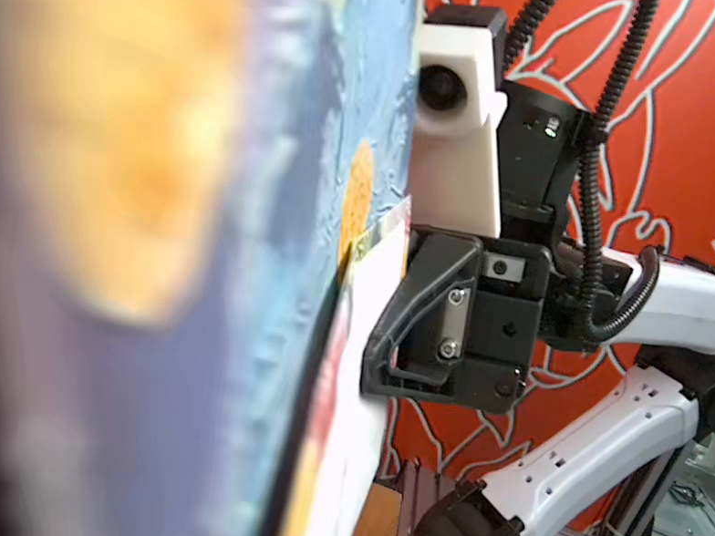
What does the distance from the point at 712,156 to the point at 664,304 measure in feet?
1.23

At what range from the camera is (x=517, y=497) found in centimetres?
47.7

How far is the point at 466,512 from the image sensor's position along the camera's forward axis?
0.48 metres

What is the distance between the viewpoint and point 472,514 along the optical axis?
1.567ft

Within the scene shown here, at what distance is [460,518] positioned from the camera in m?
0.48

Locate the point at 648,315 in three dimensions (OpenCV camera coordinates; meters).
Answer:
(0.194, 0.032, 0.412)

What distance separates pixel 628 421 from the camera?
1.624 feet

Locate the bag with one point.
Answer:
(129, 399)

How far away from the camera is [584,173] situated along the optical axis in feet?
1.06

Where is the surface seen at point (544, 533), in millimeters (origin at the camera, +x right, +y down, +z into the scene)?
(151, 202, 473)

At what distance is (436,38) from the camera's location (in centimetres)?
24.0

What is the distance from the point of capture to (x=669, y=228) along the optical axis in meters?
0.73
